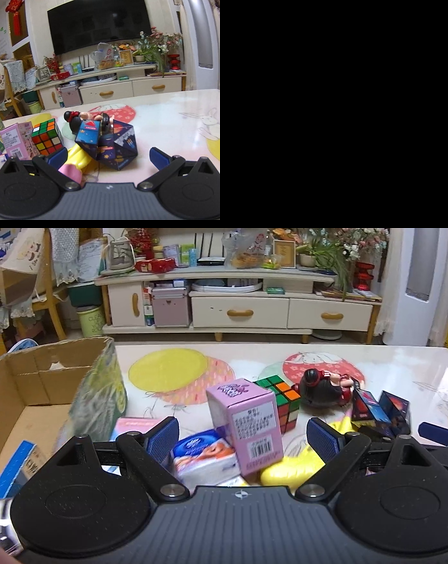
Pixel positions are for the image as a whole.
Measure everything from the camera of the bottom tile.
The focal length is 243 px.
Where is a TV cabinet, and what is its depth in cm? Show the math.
Location: (241, 307)
Edges: (236, 332), (238, 269)
Size in pixels = √((238 − 236)² + (332 − 269)²) = 63 px
Actual size ≈ 34.3 cm
Distance from the camera = focal length × actual size / size in pixels = 243 × 34.3 / 63 = 132.3 cm
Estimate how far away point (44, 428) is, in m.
0.24
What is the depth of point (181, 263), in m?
1.28
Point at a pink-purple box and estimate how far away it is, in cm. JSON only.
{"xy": [245, 420], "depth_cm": 18.0}
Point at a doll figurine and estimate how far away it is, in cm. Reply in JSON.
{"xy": [325, 387], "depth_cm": 27.8}
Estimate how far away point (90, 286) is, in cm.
118.5
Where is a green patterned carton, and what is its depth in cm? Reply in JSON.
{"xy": [96, 397], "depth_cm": 17.6}
